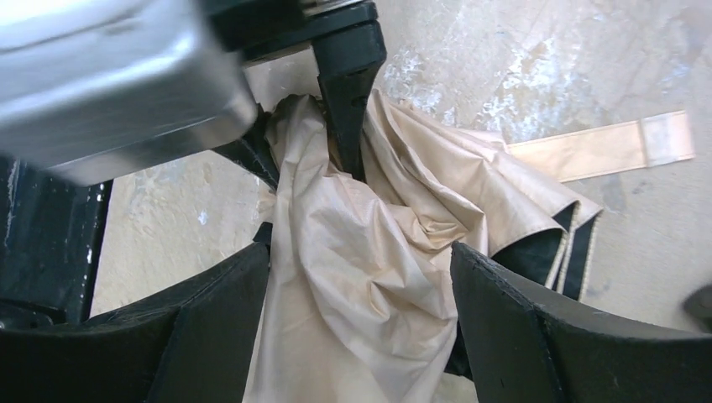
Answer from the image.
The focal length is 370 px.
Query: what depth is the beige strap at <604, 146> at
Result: approx. 22.3 cm
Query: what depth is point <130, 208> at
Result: approx. 25.6 cm
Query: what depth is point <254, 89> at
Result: approx. 24.4 cm
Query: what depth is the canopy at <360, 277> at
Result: approx. 15.3 cm
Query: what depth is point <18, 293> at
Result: approx. 26.1 cm
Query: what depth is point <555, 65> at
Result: approx. 22.4 cm
